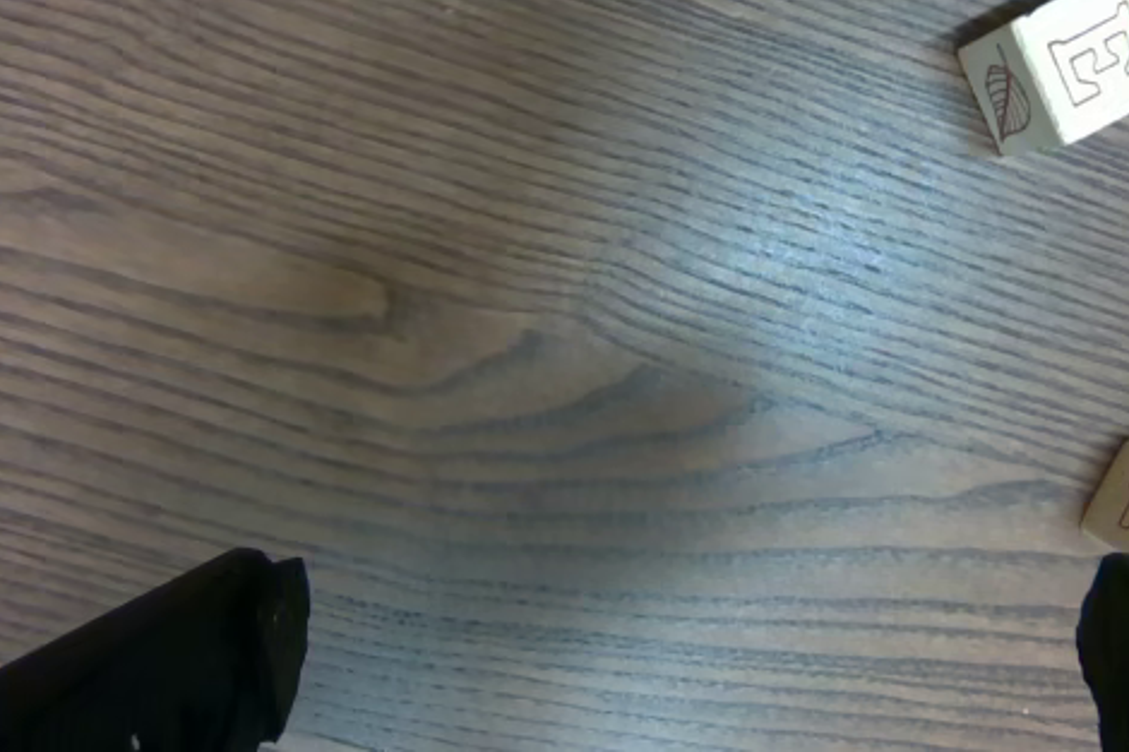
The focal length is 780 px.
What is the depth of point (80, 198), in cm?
18.9
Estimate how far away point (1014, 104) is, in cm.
18.5
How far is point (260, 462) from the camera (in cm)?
19.7
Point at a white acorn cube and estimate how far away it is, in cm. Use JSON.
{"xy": [1070, 68], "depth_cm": 17.2}
